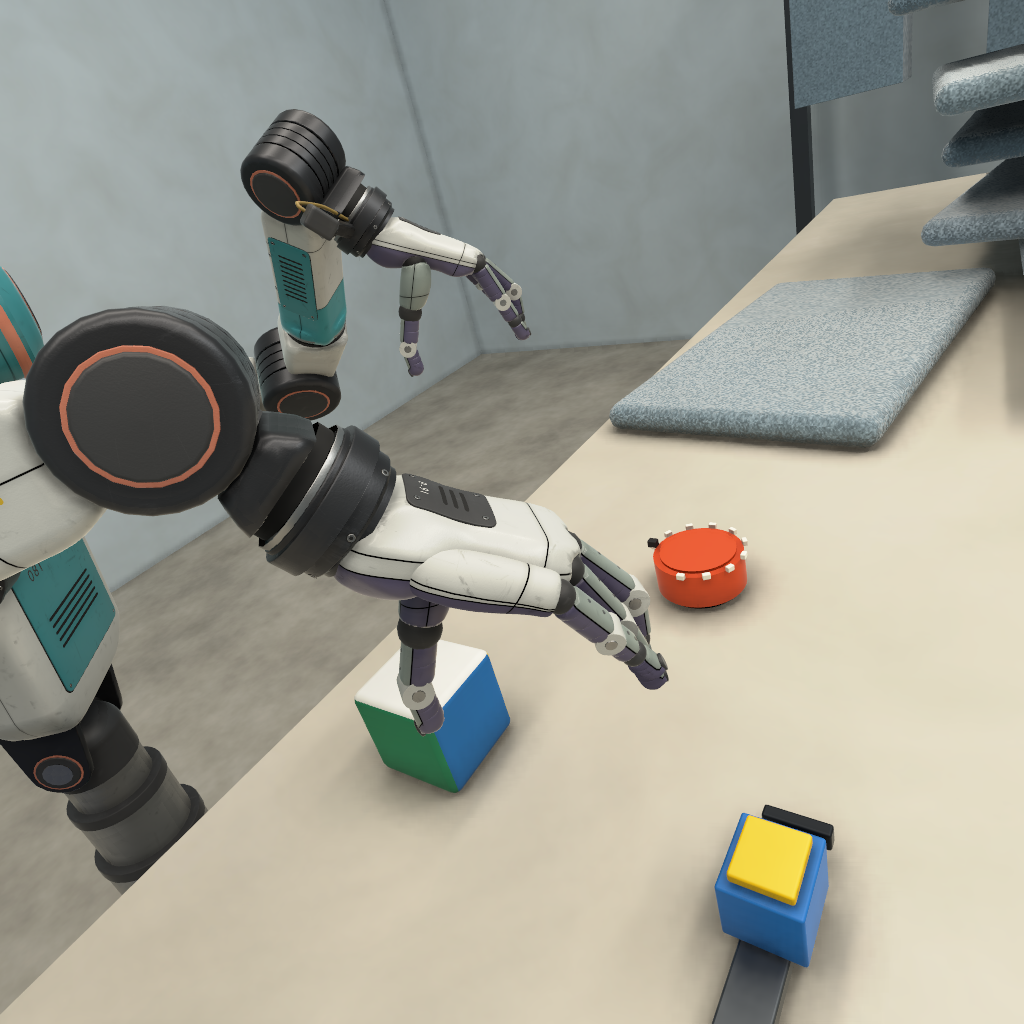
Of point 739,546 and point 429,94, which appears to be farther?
point 429,94

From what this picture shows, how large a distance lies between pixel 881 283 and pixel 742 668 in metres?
1.06

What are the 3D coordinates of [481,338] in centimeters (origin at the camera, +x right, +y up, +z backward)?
(-22.6, 128.5, -512.2)

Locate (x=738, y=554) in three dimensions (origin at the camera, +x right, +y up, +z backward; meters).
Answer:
(0.229, -0.043, -0.698)

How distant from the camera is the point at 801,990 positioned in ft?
1.30

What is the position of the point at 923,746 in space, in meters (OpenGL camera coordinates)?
(0.305, -0.174, -0.512)

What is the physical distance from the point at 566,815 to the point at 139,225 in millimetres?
3474

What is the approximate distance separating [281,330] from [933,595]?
29.27 inches

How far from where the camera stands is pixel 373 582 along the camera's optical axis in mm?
273

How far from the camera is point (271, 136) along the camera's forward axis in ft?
1.91

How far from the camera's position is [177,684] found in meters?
2.37

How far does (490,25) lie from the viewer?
12.866ft

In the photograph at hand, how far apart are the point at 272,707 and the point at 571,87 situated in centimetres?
360.5

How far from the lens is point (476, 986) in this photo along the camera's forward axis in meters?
0.44

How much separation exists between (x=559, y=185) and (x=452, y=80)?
3.010 feet

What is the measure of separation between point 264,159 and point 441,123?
440.7 cm

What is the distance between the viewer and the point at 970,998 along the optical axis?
374 mm

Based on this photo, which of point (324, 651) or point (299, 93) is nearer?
point (324, 651)

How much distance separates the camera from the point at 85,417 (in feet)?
0.72

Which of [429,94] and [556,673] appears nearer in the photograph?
[556,673]

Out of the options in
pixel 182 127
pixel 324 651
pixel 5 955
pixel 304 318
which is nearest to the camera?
pixel 304 318

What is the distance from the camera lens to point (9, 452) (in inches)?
8.74

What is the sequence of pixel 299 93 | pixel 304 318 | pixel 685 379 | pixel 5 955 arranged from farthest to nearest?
1. pixel 299 93
2. pixel 5 955
3. pixel 685 379
4. pixel 304 318
